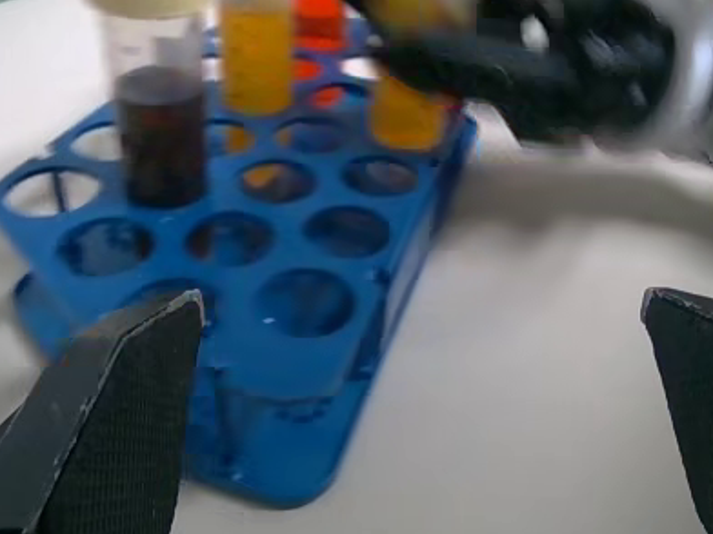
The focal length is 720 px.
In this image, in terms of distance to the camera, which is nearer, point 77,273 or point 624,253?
point 77,273

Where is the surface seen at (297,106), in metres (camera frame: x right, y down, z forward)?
(-0.024, -0.066, 0.294)

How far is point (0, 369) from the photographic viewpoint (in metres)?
0.228

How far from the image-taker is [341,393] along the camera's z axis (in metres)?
0.224

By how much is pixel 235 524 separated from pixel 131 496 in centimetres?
12.9

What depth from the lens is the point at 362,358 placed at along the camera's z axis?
0.229 m

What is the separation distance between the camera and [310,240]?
0.232m

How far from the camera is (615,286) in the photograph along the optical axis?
0.286 meters

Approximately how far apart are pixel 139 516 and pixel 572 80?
224mm

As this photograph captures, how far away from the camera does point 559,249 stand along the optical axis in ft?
0.990

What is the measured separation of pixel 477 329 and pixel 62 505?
0.211m

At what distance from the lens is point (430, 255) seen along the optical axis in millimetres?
294

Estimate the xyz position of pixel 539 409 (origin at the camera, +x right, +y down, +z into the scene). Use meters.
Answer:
(0.059, 0.046, 0.234)

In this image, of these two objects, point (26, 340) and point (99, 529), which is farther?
point (26, 340)

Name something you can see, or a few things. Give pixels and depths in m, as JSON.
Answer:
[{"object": "rack", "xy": [271, 453], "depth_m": 0.207}]

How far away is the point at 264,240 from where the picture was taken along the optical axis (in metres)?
0.233

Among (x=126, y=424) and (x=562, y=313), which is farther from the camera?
(x=562, y=313)

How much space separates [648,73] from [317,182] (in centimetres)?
12.7
